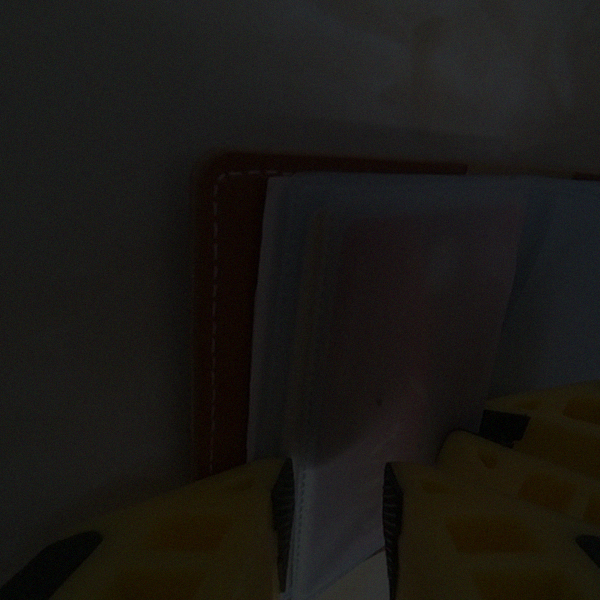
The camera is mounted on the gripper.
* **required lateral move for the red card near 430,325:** right
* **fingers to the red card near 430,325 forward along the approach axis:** 2.3 cm
